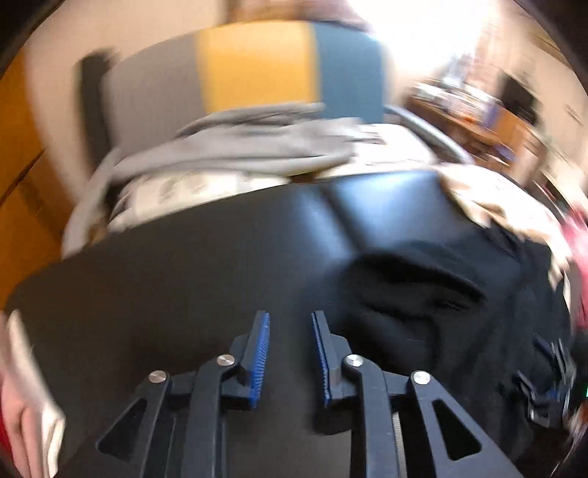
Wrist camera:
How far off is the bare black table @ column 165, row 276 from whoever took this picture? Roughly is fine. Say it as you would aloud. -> Twenty-six centimetres.
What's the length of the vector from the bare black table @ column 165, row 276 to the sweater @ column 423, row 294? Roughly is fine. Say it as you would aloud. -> Thirty-one centimetres.
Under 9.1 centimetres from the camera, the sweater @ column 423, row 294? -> No.
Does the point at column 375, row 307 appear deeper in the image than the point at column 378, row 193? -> No.
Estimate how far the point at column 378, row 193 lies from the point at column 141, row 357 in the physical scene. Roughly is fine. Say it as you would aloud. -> Forty-two centimetres.
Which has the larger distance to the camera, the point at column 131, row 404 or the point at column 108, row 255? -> The point at column 108, row 255.
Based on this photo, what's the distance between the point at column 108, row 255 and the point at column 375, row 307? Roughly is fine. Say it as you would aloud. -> Thirty-nine centimetres.
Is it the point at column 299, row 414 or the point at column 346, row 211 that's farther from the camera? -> The point at column 346, row 211.
